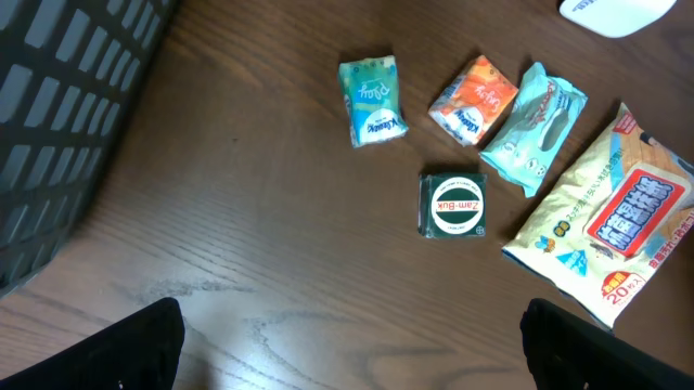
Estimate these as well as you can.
Question: Scanning sideways across the image, starting from which edge, left or right, would the teal packet seen at (522, 151) turn up later?
Answer: Left.

Question: Splitting the image down the middle and listing items per half, on which half's list, left or right, does the orange packet seen at (471, 103) not appear?
Answer: Left.

Question: Imagine arms parked at each side of the frame. Which arm, left or right, would need to stretch less to reach the yellow snack bag seen at (603, 231)?
Answer: Right.

Question: Assuming x increases rightward, does the yellow snack bag seen at (603, 231) have a smaller x-coordinate than the image's centre pixel?
Answer: No.

